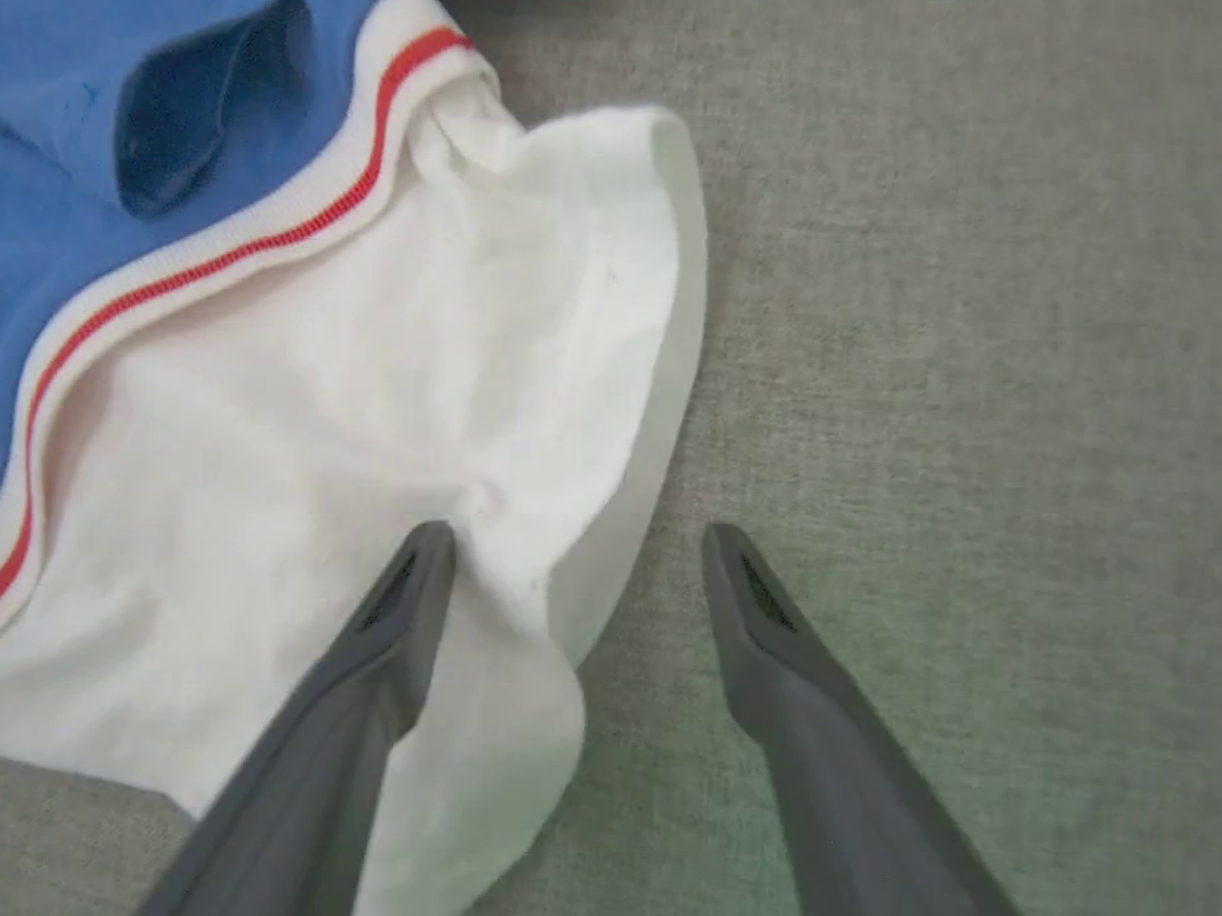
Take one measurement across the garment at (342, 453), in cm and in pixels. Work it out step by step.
Real size ≈ 13.4 cm
Edges: (168, 793), (513, 121)
Size in pixels = sqrt((513 - 168)^2 + (793 - 121)^2) = 755 px
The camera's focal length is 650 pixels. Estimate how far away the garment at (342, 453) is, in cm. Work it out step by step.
Depth = focal length * real size / size in pixels = 650 * 13.4 / 755 = 11.5 cm
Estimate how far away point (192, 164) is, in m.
0.124
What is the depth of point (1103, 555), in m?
0.103
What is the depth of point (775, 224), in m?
0.119
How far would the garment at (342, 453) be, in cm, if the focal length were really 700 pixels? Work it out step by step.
Depth = focal length * real size / size in pixels = 700 * 13.4 / 755 = 12.4 cm
